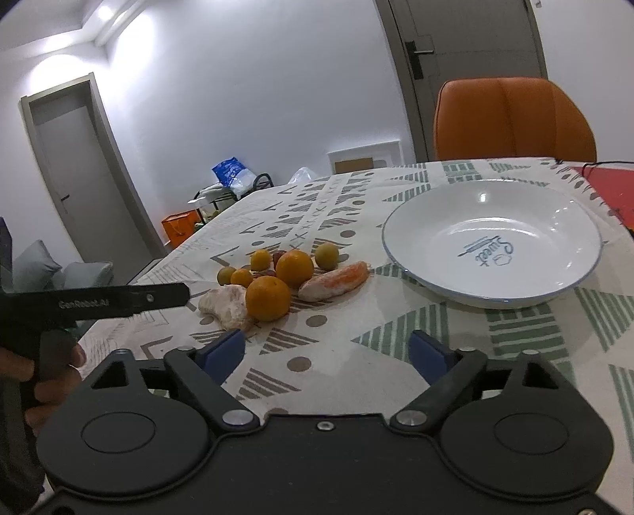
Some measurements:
Comparing the spot at pixel (208, 172) and the fruit at (267, 297), the smaller distance from the camera belongs to the fruit at (267, 297).
Of the spot at pixel (309, 156) and the bowl at (491, 241), the one with the larger depth is the spot at pixel (309, 156).
In the real scene, the bowl at (491, 241) and the fruit at (267, 297) are separated by 0.7 ft, point to point.
The difference in camera distance, the spot at pixel (75, 235) minus the spot at pixel (470, 103), is 4.0 ft.
